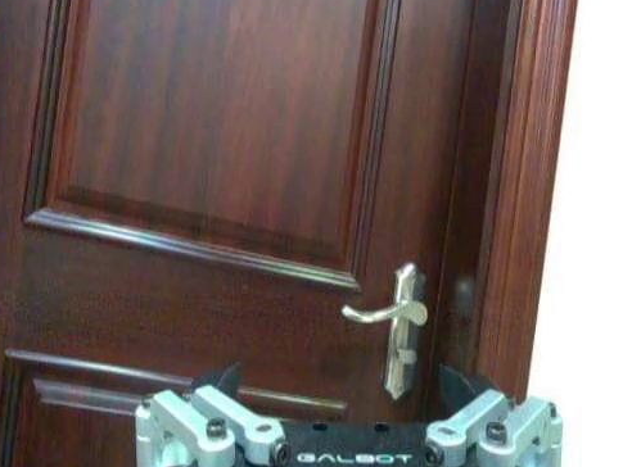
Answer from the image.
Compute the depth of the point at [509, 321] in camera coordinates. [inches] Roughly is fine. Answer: 19 inches
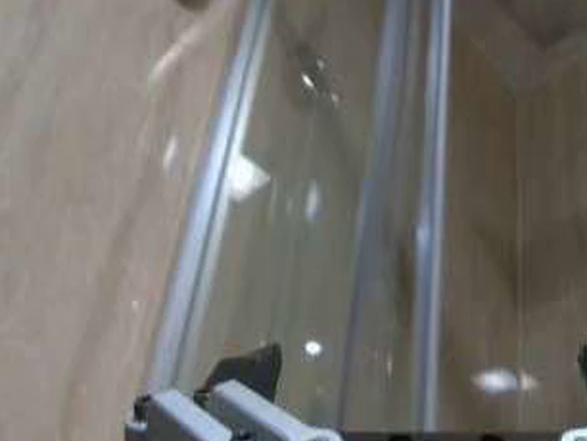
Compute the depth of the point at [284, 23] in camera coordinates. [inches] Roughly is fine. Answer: 46 inches
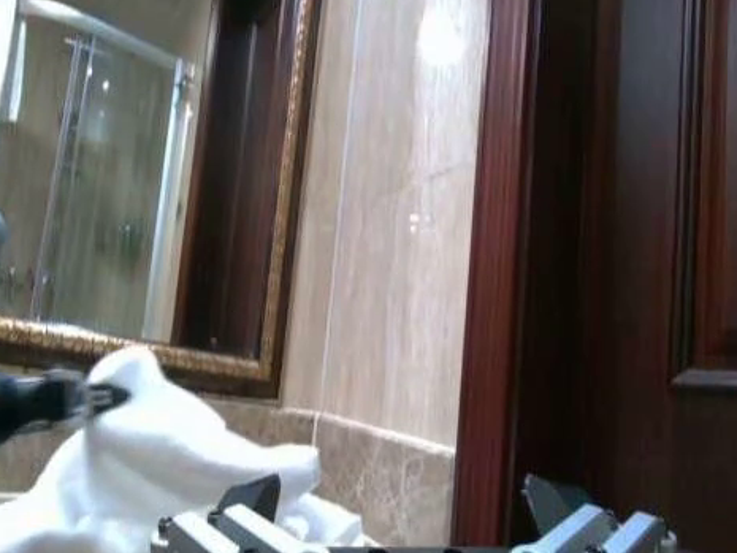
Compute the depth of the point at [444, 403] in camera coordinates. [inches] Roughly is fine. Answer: 25 inches
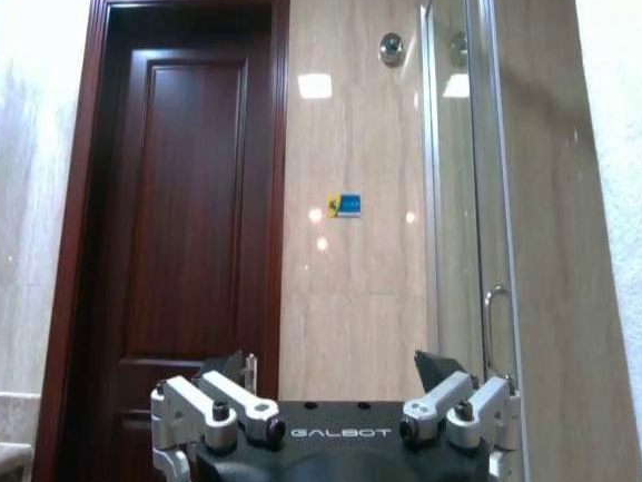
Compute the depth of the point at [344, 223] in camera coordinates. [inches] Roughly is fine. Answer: 50 inches
